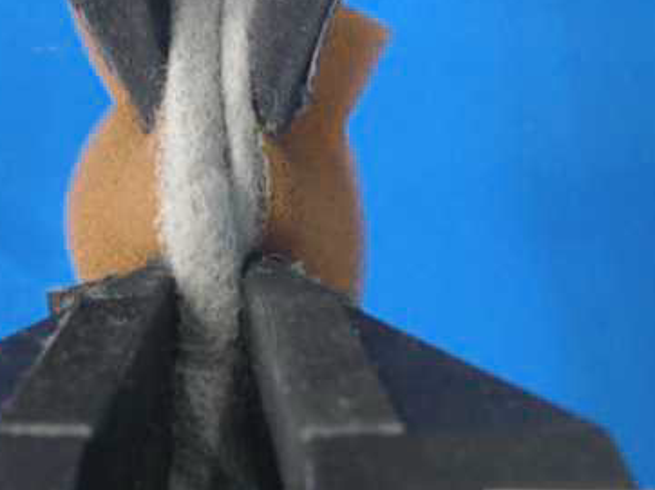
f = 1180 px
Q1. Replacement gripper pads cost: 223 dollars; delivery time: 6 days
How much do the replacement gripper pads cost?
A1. 223 dollars

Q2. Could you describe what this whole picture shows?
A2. Dark, angular gripper parts come in from the top and bottom of the view, with a fuzzy pale grey strip running between them. Behind them is a rounded orange-brown object that narrows toward the top. The background is a plain bright blue.

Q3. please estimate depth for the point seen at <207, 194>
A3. 15.0cm

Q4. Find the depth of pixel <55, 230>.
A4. 34.0cm

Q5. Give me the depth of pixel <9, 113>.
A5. 35.8cm

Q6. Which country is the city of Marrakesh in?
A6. Marrakesh is in Morocco.

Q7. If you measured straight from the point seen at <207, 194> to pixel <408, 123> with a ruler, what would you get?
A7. 21.7cm

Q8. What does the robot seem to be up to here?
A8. Gripping or handling something soft

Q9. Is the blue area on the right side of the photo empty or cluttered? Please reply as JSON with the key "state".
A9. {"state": "empty"}

